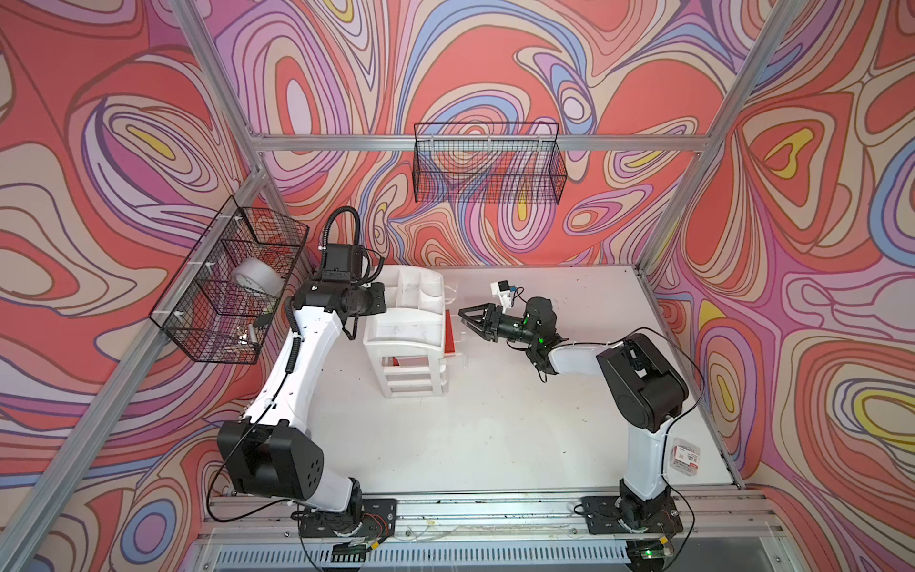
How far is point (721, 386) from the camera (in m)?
0.900
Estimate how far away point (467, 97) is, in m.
0.860
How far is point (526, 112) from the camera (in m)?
0.891
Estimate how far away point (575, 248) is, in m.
1.216
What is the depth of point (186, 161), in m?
0.717
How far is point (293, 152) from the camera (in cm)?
94.4
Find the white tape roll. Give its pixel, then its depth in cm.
(256, 275), 74.9 cm
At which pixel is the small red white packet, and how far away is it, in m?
(685, 455), 0.811 m
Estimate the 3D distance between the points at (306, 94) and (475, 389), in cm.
84.5
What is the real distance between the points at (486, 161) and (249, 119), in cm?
61.3
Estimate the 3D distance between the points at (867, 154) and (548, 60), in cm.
60.4
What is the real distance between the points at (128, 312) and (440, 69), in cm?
78.8
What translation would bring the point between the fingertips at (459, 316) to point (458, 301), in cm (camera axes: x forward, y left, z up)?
8.4, 0.4, 3.8
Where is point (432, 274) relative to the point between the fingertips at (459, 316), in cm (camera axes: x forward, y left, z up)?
2.1, 7.0, 10.6
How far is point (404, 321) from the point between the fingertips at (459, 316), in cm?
13.5
